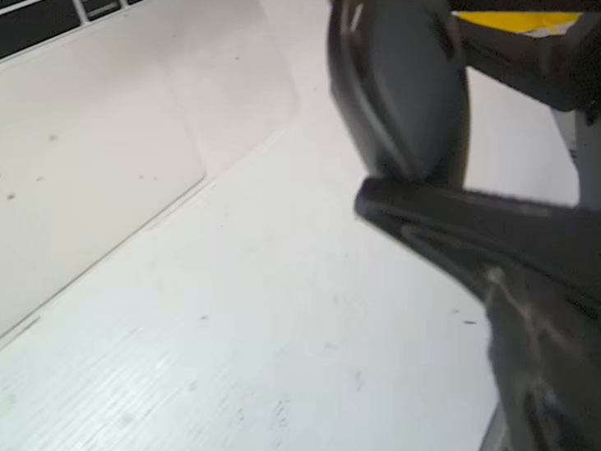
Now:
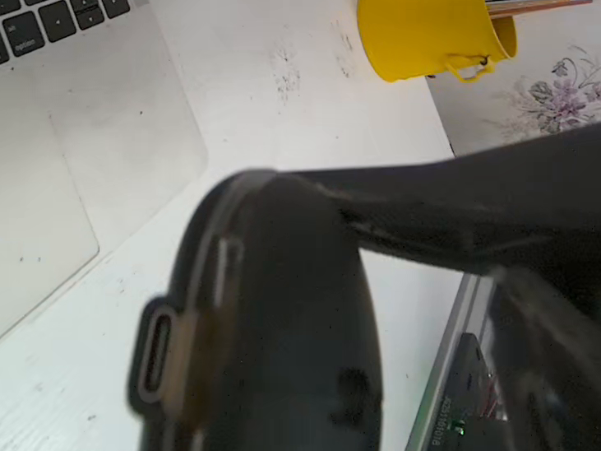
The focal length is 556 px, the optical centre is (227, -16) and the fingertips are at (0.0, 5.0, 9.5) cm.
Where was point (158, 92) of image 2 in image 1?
[251, 41]
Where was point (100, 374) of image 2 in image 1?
[210, 283]
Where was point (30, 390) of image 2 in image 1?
[151, 287]
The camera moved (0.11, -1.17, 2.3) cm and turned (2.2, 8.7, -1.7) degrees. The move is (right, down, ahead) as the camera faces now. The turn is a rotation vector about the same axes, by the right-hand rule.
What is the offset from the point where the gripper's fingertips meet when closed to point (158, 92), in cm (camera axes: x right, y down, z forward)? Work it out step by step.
Same point in image 1: (251, 41)
Lens distortion: small, but non-square pixels can throw off triangulation
Estimated depth: about 30.7 cm
Right of the camera: about -3.8 cm
Down from the camera: about 5.6 cm
Offset = (right, down, depth) - fingertips = (-3.8, 5.6, 30.7) - (0.0, 5.0, 9.5) = (-3.8, 0.6, 21.2) cm
Would the fingertips close on that exact spot? no
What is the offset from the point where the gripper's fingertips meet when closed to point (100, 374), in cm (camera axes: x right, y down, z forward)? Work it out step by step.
Same point in image 1: (210, 283)
Lens distortion: small
Without the rotation = (210, 283) rotated by (-2.2, -8.7, 1.7) degrees = (113, 315)
Parallax in y = 315 - 374 = -59 px
Pixels from centre = 315 - (-16) = 331 px
Depth = (focal length * move down - pixels from centre * move ahead) / parallax = (556 * (-1.17) - 331 * 2.3) / (-59) = (-650.52 - 761.3) / (-59) = -1411.82 / (-59) = 23.9 cm
Right of the camera: about -5.5 cm
Down from the camera: about 15.7 cm
Offset = (right, down, depth) - fingertips = (-5.5, 15.7, 23.9) - (0.0, 5.0, 9.5) = (-5.5, 10.7, 14.4) cm
Would the fingertips close on that exact spot? no
